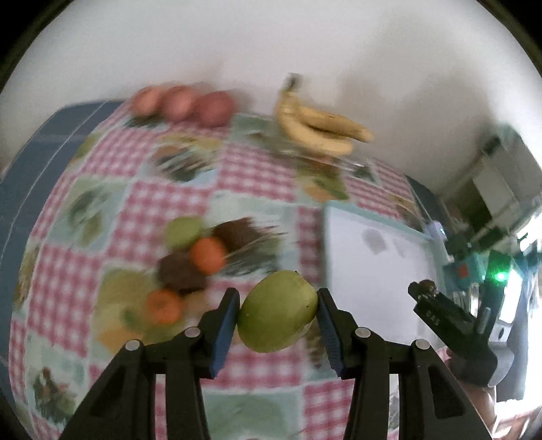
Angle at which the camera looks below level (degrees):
52
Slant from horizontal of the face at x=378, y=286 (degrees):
1
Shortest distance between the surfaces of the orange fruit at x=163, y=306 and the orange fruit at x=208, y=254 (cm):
3.6
